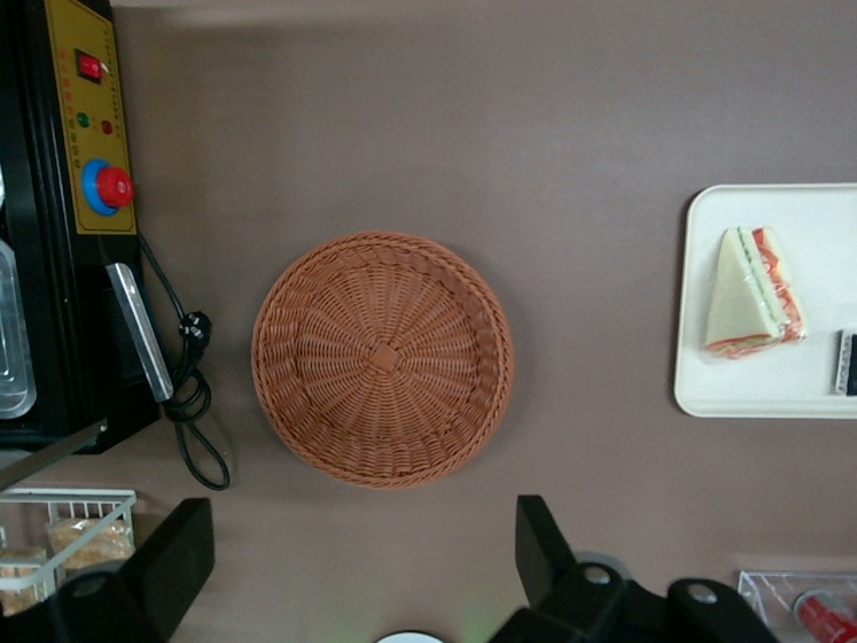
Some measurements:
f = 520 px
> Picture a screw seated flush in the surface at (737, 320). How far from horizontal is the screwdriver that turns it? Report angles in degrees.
19°
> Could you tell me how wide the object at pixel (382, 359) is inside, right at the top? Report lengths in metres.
0.28 meters
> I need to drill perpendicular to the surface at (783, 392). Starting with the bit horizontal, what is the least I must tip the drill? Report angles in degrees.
90°
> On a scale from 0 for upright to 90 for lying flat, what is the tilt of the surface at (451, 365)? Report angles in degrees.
84°
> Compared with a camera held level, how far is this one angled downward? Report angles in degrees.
80°
